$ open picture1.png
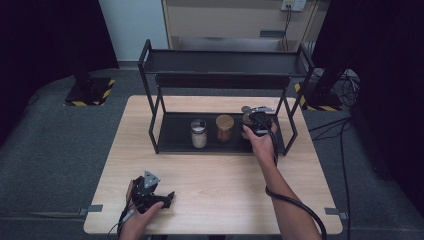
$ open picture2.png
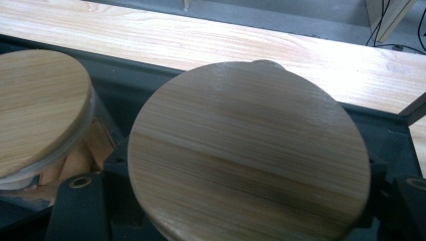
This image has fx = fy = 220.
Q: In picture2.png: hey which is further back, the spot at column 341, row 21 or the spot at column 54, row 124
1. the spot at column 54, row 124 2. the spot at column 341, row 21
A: 2.
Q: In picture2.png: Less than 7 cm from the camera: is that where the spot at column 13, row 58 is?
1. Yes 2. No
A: 2.
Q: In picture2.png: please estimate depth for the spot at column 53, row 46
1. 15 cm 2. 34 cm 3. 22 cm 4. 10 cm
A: 3.
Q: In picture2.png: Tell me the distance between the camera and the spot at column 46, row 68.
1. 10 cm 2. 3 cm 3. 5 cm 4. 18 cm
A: 1.
